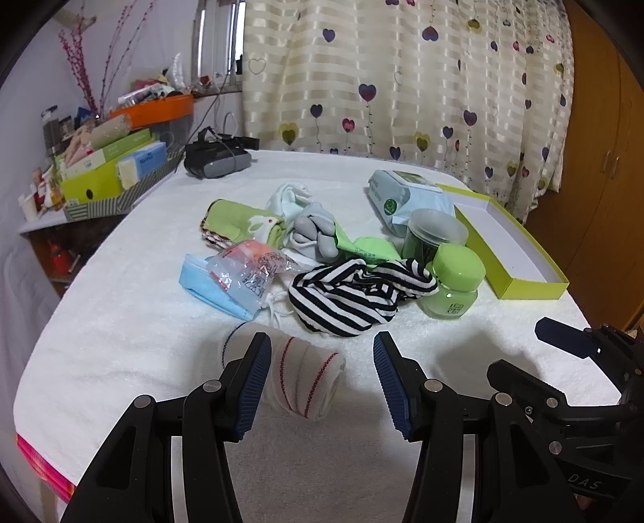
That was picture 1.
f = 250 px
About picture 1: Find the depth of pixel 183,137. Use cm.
Its depth is about 67.9 cm.
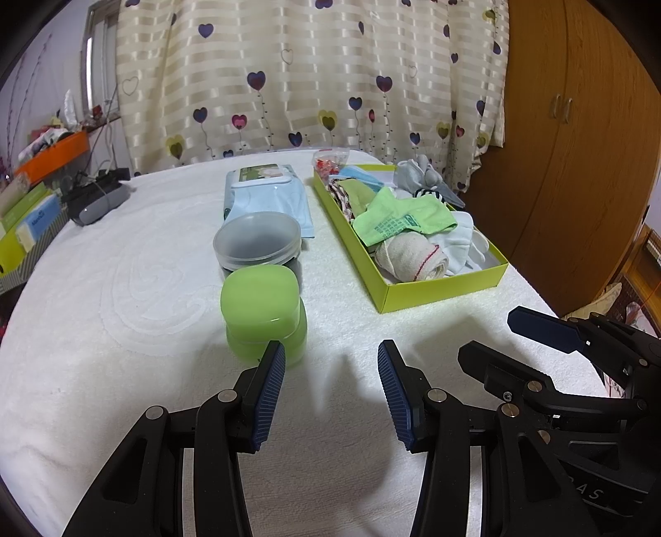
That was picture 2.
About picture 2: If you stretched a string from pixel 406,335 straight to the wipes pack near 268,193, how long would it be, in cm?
Around 18.1 cm, point to point.
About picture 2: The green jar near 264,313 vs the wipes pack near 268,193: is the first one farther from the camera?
no
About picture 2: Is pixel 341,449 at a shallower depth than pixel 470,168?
yes
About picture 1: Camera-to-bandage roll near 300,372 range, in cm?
Somewhere near 12.5 cm.
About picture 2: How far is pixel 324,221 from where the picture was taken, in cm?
Approximately 31.6 cm.
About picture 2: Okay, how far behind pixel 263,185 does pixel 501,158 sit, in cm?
It's 53.7 cm deeper.
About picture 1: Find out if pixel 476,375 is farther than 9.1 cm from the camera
yes
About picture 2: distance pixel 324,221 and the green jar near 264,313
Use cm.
Just about 20.5 cm.
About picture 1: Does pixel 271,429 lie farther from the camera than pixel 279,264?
no
